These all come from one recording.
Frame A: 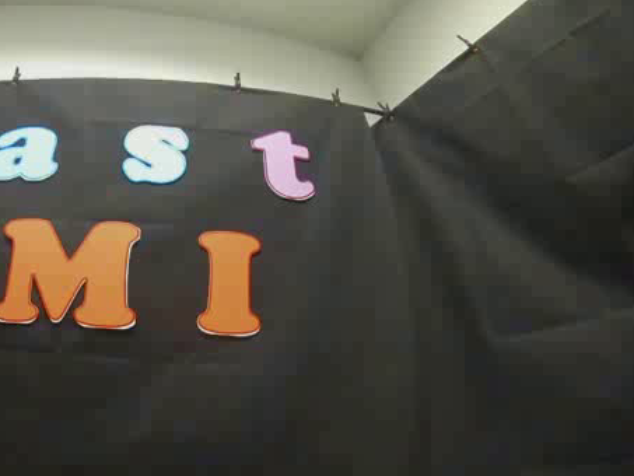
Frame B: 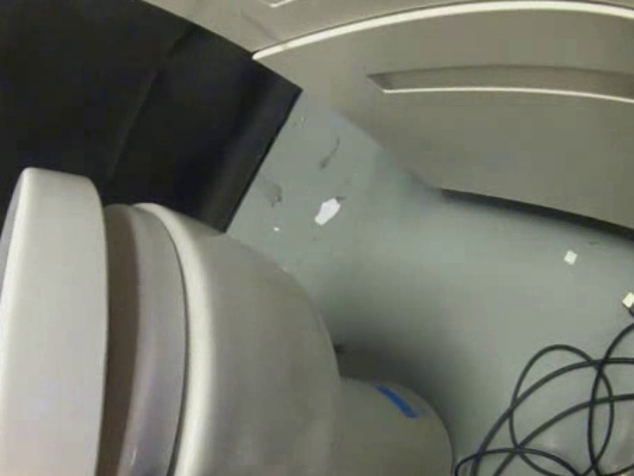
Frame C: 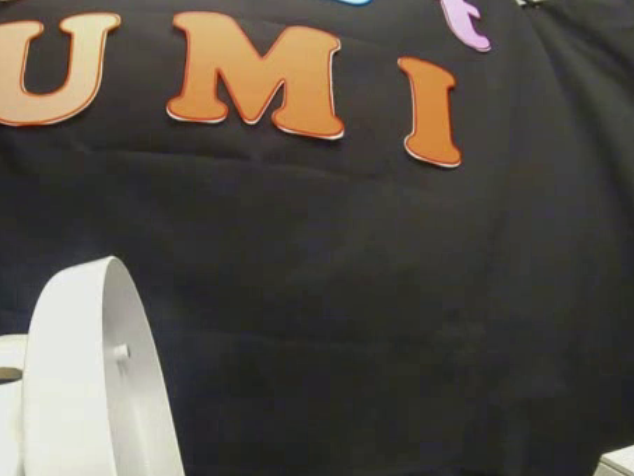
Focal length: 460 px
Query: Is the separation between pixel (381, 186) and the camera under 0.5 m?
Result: No.
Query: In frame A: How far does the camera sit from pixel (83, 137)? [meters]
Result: 1.33 m, roughly.
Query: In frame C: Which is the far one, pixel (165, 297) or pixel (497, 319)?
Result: pixel (497, 319)
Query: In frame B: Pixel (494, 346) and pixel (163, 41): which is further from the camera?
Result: Looks like pixel (163, 41).
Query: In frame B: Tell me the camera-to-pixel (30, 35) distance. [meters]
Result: It's about 0.71 m away.
